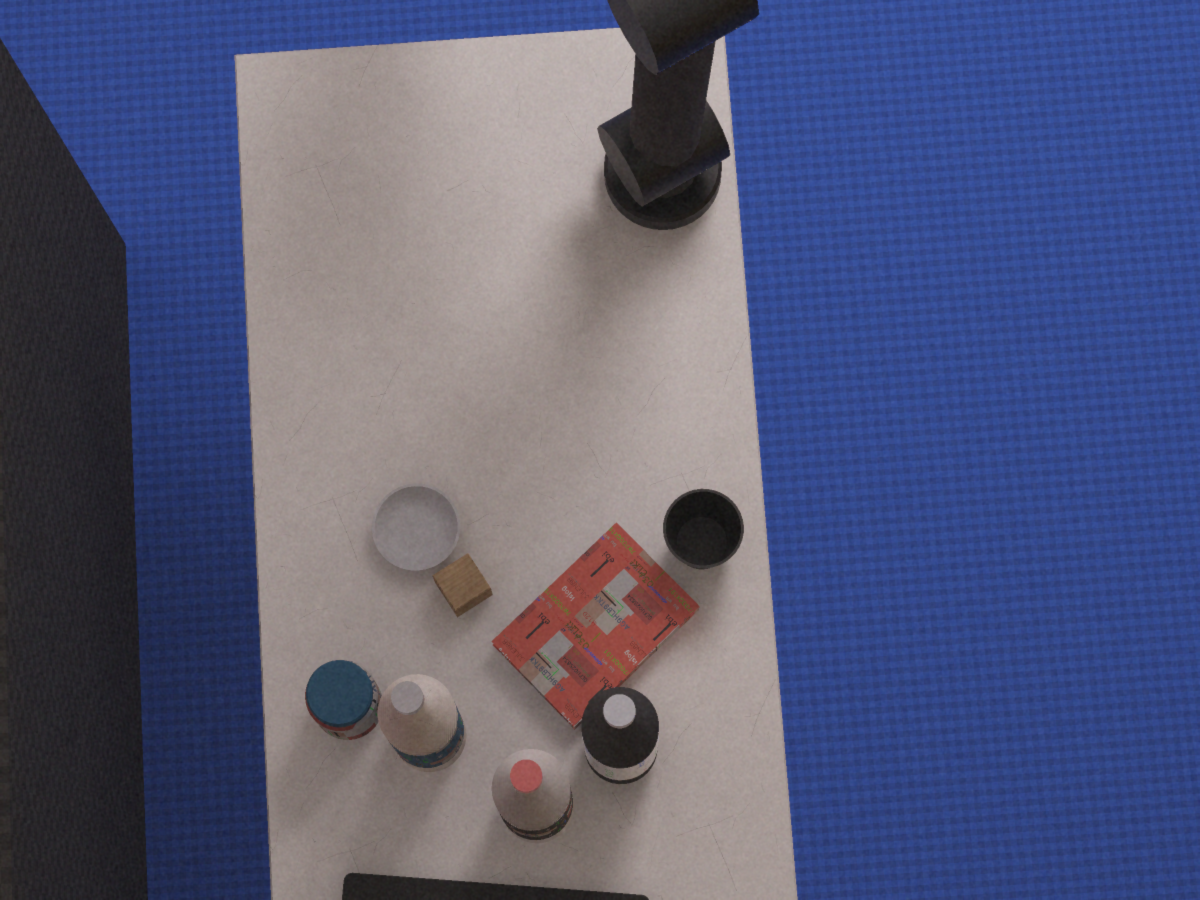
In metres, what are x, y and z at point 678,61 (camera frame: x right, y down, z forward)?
(0.070, -0.348, 2.516)

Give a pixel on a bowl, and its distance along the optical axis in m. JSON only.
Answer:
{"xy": [416, 526], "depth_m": 2.973}

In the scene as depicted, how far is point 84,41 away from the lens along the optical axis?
12.588 ft

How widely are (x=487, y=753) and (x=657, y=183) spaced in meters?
0.618

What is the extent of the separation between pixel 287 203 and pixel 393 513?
366 mm

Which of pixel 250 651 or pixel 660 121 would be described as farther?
pixel 250 651

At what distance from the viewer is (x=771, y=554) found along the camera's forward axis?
3668 mm

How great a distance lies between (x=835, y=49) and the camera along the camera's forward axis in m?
3.821

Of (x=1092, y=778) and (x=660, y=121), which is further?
(x=1092, y=778)

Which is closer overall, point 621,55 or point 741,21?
point 741,21

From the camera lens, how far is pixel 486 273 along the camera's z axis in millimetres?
3037

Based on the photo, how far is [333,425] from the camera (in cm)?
300.2

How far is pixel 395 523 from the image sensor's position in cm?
297.4

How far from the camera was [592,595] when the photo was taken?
293.2 centimetres

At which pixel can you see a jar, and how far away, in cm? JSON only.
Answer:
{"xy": [343, 699], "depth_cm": 283.5}

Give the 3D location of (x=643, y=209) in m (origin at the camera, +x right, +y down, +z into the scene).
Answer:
(0.047, -0.258, 3.014)

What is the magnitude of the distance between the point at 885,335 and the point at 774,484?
0.825 ft

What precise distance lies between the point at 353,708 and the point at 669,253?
0.609 meters

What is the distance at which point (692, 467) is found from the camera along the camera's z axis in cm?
298.7
